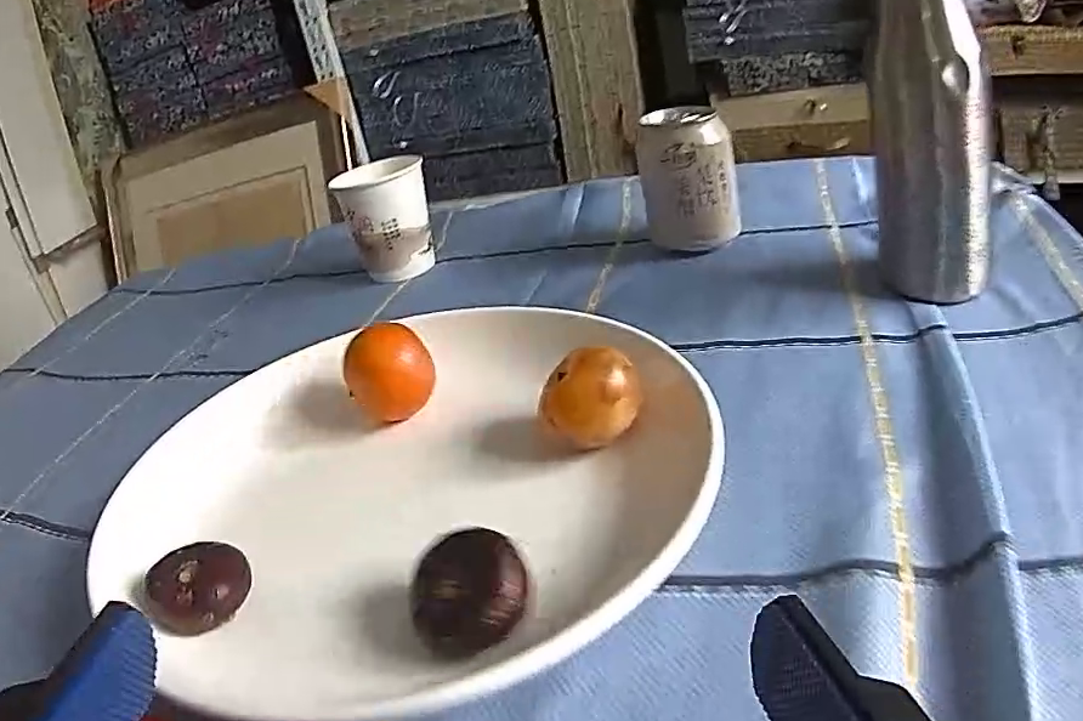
Q: If the tall silver bottle seen at <926, 75> stays put and the white paper cup is nudged sideways toward it, is the white paper cup nudged right or left?
A: Right
Q: Slicing the image top to bottom at a point between the dark purple-brown fruit seen at <468, 585> and the tall silver bottle seen at <926, 75>, would the dark purple-brown fruit seen at <468, 585> be in the left or right half?
A: Left
